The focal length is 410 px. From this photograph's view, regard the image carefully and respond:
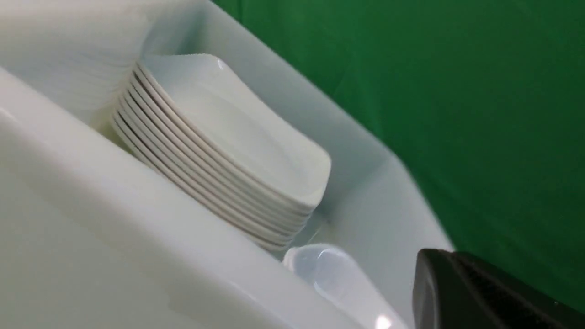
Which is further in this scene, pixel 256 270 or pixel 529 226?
pixel 529 226

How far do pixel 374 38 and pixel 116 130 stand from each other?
402mm

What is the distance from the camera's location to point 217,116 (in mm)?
437

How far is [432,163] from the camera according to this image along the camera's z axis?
70.1cm

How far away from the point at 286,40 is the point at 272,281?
517 mm

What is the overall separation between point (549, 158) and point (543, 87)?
0.409 feet

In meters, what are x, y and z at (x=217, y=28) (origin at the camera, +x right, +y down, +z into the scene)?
(-0.109, -0.201, 0.591)

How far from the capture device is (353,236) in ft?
1.913

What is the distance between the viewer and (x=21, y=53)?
0.784ft

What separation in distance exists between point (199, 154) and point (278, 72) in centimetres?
26.6

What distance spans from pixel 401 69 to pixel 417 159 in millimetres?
156

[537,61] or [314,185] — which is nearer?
[314,185]

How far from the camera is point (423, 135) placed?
0.681 m

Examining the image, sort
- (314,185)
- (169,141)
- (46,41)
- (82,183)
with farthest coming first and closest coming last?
(314,185) → (169,141) → (46,41) → (82,183)

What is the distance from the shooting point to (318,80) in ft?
2.130

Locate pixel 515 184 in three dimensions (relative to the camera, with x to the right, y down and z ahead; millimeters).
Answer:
(380, 26, 714)

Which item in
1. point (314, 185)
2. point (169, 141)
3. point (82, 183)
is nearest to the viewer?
point (82, 183)

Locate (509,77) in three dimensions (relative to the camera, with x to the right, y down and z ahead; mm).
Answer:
(333, -142, 642)

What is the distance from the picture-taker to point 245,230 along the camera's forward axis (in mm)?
424

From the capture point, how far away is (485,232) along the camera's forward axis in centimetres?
75.0

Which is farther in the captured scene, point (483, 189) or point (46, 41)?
point (483, 189)

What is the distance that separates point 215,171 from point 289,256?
14.0 cm

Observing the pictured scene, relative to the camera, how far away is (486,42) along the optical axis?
62.2 centimetres
